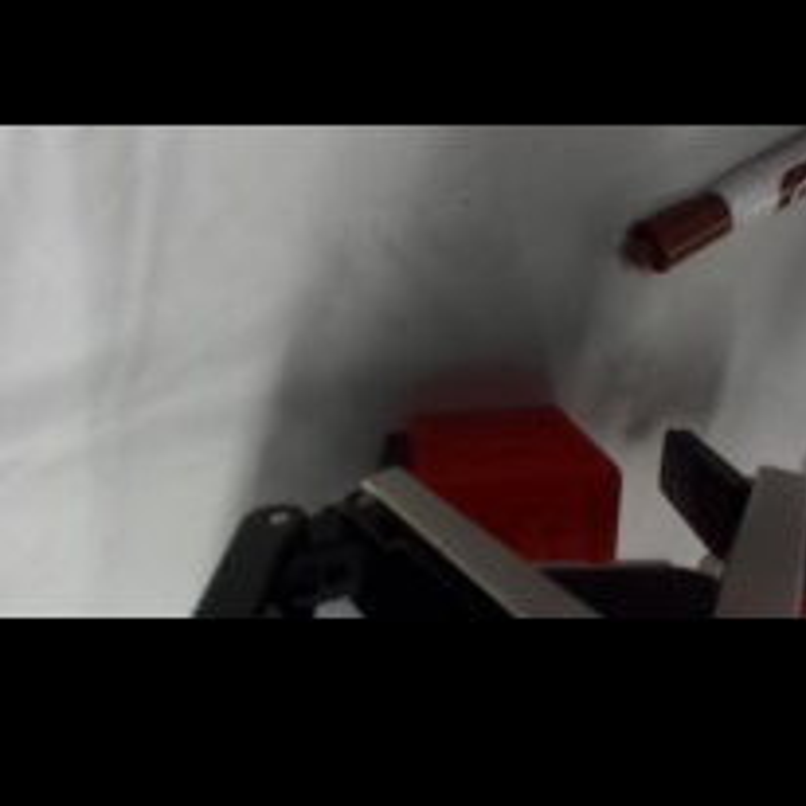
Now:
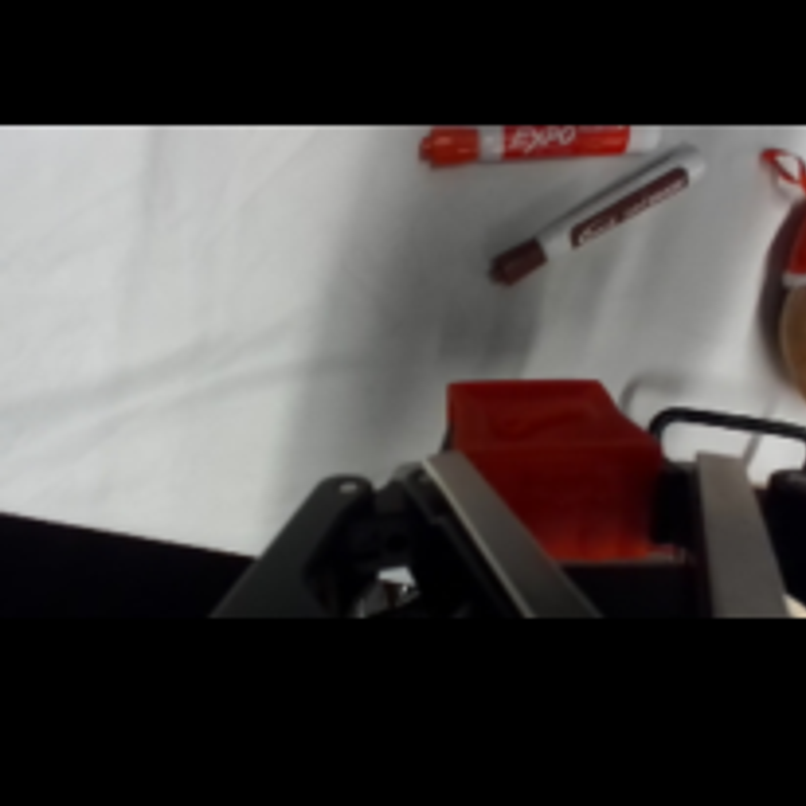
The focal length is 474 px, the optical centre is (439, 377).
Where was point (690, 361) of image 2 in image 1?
out of view
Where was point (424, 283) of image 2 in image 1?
[510, 263]
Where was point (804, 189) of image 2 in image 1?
out of view
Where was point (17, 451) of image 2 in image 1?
out of view
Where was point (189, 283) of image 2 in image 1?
[88, 245]
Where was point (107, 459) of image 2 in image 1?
out of view
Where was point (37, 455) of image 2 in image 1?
out of view
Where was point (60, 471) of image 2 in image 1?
out of view
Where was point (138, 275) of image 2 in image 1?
out of view
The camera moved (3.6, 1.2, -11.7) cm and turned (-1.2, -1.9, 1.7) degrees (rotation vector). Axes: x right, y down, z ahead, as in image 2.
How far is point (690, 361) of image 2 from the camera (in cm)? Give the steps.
In image 1: out of view, so can't triangulate
Depth ~ 29.7 cm
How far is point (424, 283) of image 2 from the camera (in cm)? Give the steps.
In image 1: (510, 263)
Lens distortion: small
With the camera's turn undone = (510, 263) rotated by (1.2, 1.9, -1.7) degrees = (523, 249)
Shift in x = 523 - 424 = 99 px
Pixels from centre = 523 - 439 = 84 px
Depth = (focal length * move right - pixels from centre * move ahead) / shift = (474 * 3.6 - 84 * (-11.7)) / 99 = (1706.4 - (-982.8)) / 99 = 2689.2 / 99 = 27.2 cm
